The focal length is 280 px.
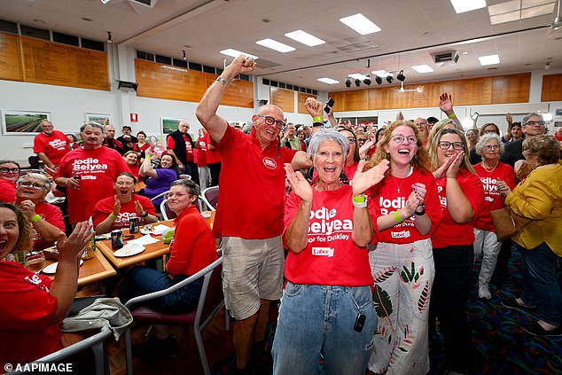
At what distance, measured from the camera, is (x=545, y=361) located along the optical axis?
235 cm

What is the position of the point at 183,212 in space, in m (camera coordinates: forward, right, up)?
(2.48, -0.86, -0.22)

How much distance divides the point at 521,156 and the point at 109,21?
861 cm

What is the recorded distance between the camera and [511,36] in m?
7.36

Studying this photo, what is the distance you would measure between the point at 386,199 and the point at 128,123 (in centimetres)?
918

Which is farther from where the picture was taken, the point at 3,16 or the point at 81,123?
the point at 81,123

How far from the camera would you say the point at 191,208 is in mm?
2418

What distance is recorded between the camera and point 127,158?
16.4ft

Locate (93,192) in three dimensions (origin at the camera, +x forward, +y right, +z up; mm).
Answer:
(3404, -2250, -64)

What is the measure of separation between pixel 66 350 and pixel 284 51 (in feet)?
30.3

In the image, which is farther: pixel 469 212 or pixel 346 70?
pixel 346 70

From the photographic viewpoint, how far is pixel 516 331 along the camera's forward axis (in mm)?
2725

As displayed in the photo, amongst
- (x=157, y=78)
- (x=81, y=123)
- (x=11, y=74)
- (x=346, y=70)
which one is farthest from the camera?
(x=346, y=70)

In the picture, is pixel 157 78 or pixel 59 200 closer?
pixel 59 200

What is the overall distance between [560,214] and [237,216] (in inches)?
111

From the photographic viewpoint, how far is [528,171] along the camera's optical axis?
3008 millimetres

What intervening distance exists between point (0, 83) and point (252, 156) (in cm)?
827

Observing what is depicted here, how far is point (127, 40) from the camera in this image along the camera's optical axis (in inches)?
316

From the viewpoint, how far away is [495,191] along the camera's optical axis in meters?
2.91

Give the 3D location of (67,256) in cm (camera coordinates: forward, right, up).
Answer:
(151, -113, -37)

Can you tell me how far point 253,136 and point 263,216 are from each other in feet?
2.14

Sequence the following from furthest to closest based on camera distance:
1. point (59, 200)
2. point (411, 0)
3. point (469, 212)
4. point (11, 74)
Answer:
point (11, 74) > point (411, 0) > point (59, 200) > point (469, 212)

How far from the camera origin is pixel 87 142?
3.37m
